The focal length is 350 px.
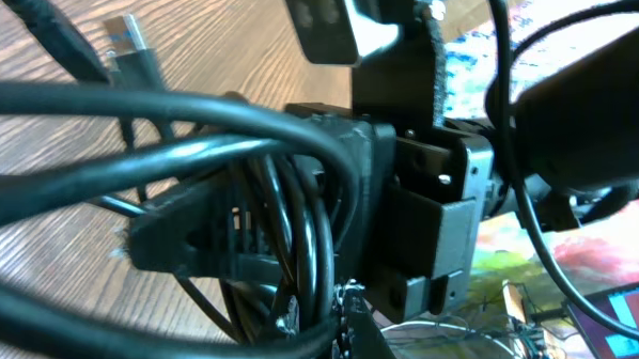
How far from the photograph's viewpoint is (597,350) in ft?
3.759

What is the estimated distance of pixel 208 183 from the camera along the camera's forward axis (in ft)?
0.355

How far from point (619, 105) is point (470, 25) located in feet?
2.544

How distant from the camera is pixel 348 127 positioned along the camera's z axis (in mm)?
114

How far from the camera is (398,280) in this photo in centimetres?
11.7

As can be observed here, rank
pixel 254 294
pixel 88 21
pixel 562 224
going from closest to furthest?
1. pixel 254 294
2. pixel 562 224
3. pixel 88 21

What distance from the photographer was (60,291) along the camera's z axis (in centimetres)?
25.7

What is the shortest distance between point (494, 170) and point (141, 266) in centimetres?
14.4

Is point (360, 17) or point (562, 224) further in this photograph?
point (562, 224)

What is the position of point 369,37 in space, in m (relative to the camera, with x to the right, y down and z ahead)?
(0.017, -0.049, 0.120)

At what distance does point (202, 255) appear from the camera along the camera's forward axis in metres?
0.112

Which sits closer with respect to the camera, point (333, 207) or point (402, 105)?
point (333, 207)

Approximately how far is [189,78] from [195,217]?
1.198ft

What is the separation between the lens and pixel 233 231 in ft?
0.378

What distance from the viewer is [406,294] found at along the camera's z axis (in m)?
0.113

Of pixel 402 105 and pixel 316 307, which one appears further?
pixel 402 105

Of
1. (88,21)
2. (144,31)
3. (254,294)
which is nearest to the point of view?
(254,294)

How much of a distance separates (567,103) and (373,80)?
7.8cm

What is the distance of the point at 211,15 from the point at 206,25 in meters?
0.026

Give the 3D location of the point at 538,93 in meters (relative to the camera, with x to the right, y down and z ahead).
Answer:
(0.095, -0.037, 0.147)

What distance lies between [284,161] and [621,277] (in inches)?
61.00

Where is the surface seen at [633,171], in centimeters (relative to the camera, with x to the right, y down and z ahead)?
(12.4, -0.3, 13.2)

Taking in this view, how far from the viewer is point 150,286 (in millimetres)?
307
